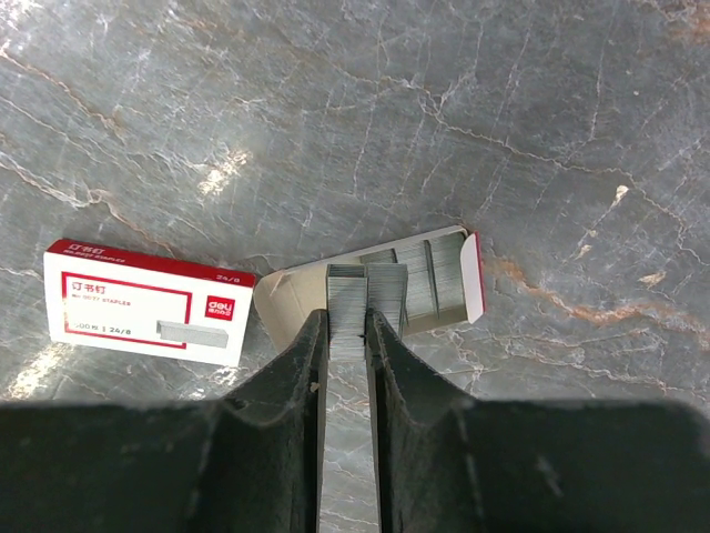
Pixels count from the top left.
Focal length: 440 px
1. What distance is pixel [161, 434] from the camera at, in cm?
3 centimeters
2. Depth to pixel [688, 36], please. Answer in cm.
13 centimeters
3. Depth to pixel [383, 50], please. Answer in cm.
13 centimeters
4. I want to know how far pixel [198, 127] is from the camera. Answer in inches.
5 inches
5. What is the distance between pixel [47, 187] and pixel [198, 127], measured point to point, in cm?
6 centimeters
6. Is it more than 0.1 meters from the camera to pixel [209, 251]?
yes
